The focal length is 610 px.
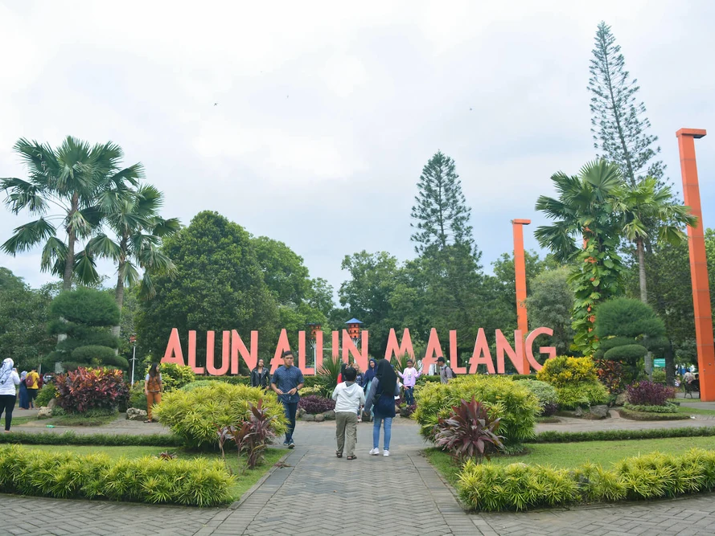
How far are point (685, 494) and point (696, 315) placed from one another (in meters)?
16.3

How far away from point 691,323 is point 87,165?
27262 millimetres

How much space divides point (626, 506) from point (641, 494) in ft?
0.81

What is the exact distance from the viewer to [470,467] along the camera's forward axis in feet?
21.8

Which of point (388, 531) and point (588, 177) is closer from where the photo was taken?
point (388, 531)

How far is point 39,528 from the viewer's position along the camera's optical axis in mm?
5517

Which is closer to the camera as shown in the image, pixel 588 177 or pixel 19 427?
pixel 19 427

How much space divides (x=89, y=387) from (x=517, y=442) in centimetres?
1113

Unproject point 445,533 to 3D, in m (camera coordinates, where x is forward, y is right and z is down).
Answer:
(5.28, 0.77, 2.31)

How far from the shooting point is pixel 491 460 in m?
7.89

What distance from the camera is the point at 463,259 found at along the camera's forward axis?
112 feet

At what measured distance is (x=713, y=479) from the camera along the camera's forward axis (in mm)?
6628

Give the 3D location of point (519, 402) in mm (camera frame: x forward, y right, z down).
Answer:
(9220, 2460, 2044)

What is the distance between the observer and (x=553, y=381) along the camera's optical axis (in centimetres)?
1654

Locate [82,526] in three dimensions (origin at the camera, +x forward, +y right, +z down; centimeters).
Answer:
(558, -250, 235)

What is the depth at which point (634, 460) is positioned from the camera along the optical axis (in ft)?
21.8

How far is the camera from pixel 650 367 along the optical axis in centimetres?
2308

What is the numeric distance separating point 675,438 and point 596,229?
11276 mm

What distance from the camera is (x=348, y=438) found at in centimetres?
944

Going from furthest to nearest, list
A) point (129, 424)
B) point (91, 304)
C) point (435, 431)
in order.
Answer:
point (91, 304)
point (129, 424)
point (435, 431)

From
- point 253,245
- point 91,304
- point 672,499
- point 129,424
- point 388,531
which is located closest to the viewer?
point 388,531

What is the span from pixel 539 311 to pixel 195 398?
30.7 metres

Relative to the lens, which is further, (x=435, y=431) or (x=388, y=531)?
(x=435, y=431)
